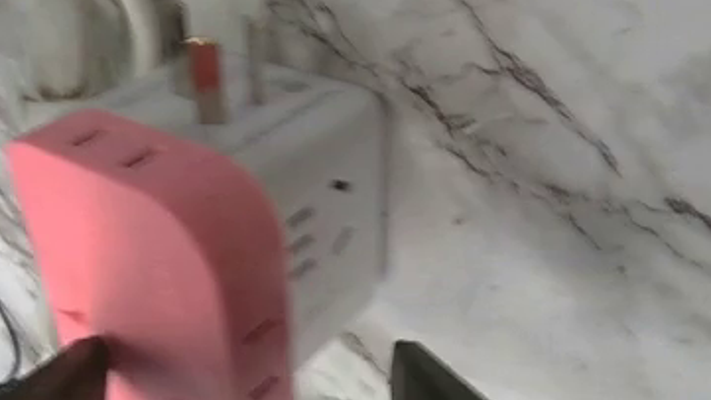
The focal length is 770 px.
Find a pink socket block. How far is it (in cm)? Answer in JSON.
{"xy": [152, 231], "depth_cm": 12.1}
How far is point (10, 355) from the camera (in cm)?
40.6
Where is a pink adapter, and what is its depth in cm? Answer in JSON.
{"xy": [205, 239], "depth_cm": 11.6}
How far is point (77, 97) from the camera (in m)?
0.189
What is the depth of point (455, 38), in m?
0.154
